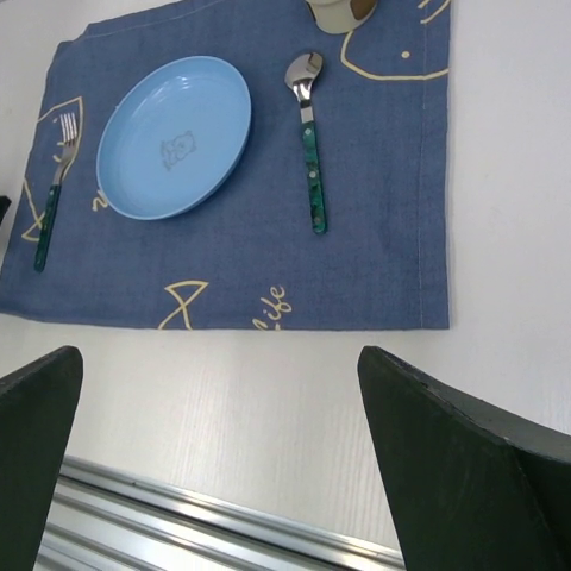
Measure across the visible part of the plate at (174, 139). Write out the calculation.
Physical span ≈ 19.8 cm
Edge pixels: (109, 204), (239, 74)
Span in the image = √((239 - 109)² + (204 - 74)²) = 184 px
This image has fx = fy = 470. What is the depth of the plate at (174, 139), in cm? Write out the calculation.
Depth = focal length × physical span / span in the image = 470 × 19.8 / 184 = 50.6 cm
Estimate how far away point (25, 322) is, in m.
0.573
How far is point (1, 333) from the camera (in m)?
0.590
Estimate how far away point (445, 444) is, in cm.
9.2
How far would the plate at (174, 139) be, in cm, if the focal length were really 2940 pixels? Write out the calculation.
Depth = focal length × physical span / span in the image = 2940 × 19.8 / 184 = 316.4 cm
